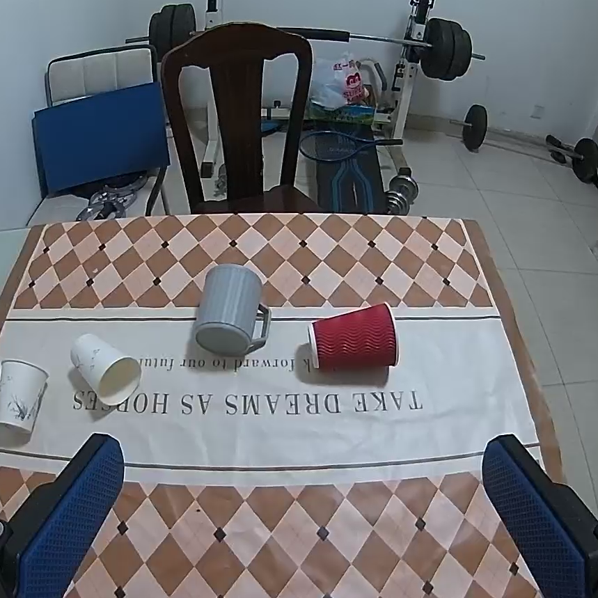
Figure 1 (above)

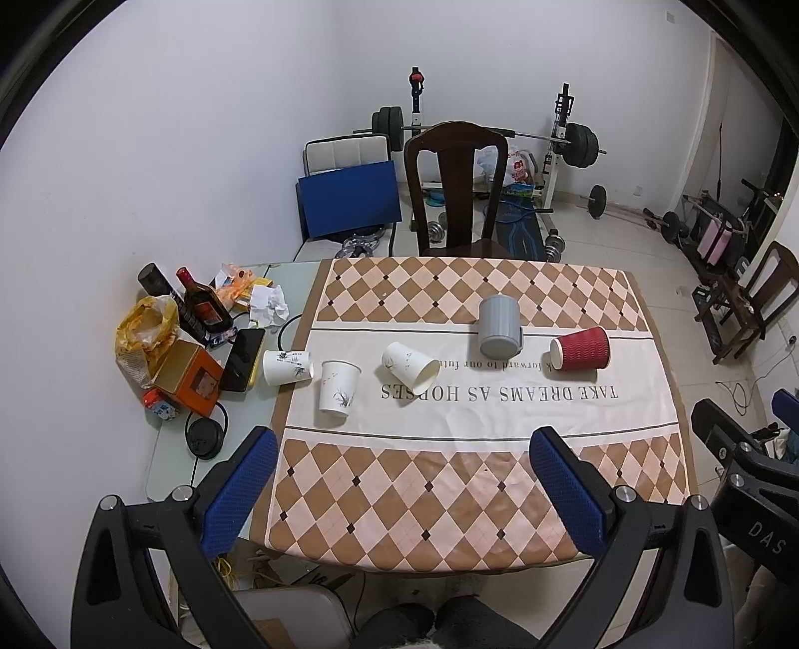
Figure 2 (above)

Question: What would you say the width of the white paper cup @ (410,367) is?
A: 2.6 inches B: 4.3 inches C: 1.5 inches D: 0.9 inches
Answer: A

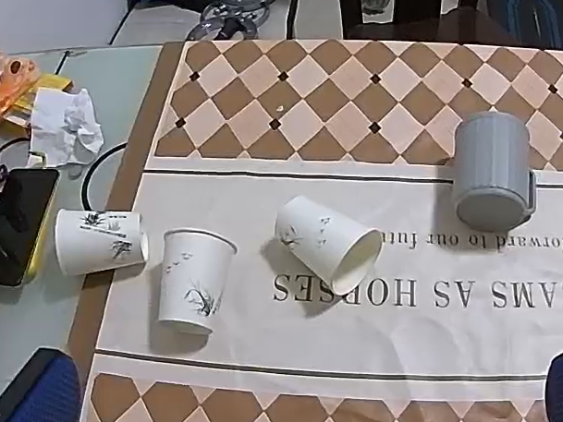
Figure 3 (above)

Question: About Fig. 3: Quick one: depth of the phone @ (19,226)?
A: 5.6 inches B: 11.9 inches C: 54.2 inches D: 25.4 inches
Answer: D

